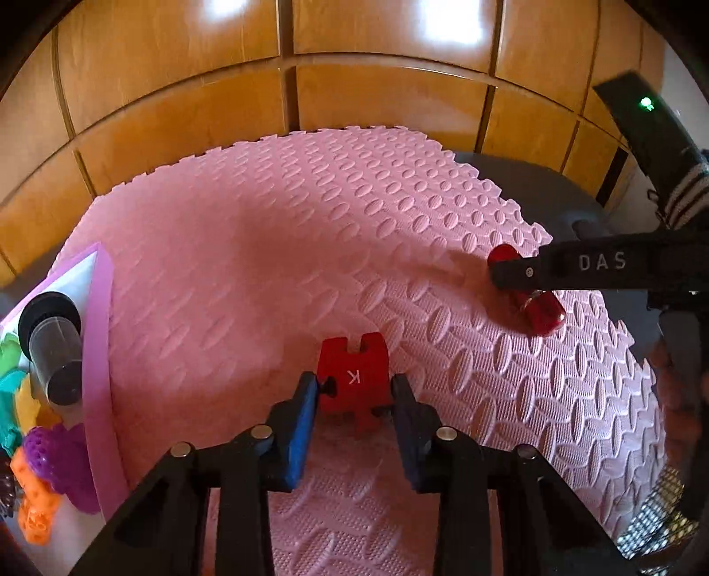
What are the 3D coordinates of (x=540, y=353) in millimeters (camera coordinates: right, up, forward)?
(122, -29, 145)

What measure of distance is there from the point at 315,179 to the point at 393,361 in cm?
21.1

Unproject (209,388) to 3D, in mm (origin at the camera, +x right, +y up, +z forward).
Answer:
(-76, -42, 127)

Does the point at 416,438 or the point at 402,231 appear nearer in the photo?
the point at 416,438

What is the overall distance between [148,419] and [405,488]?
0.453 ft

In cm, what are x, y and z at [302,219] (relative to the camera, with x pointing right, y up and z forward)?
(-4.2, 7.4, 21.6)

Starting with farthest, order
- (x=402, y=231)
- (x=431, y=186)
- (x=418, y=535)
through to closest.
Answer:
(x=431, y=186)
(x=402, y=231)
(x=418, y=535)

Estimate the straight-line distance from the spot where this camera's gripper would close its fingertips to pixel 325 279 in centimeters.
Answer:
7.3

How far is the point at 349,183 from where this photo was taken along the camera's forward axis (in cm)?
25.8

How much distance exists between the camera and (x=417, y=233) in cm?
21.1

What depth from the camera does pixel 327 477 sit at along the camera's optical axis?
0.343 ft

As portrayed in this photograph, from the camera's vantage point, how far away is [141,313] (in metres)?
0.153

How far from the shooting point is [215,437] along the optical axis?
11.1 cm

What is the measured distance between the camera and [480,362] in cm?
14.2

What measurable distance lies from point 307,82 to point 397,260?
353mm

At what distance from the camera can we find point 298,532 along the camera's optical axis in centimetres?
8.7

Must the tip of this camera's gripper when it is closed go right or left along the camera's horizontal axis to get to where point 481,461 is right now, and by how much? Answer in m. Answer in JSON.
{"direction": "right", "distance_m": 0.037}

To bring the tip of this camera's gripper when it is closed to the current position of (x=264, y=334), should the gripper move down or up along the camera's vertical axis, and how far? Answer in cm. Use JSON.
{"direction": "up", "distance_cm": 2.1}

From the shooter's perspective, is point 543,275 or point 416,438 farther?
point 543,275

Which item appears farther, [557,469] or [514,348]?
[514,348]

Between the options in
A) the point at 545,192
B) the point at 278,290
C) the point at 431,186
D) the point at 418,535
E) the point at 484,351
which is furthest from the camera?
the point at 545,192

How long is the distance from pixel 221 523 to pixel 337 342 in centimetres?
10.0

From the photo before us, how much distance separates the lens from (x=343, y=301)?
0.166m

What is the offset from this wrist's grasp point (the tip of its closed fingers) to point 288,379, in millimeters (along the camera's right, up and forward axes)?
(-33, -1, 3)

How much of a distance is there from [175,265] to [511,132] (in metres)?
0.684

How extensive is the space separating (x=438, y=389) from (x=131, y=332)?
0.199 metres

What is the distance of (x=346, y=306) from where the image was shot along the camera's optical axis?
0.164 m
